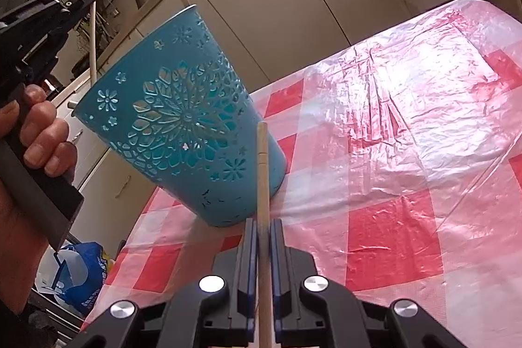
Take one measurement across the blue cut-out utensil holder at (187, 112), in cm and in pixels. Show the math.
True size ≈ 10.5 cm
Edge pixels: (145, 176), (242, 82)
Size in the image = sqrt((242 - 145)^2 + (176 - 82)^2) = 135 px
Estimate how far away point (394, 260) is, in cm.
13.4
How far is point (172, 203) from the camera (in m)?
0.339
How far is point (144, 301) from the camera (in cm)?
23.1
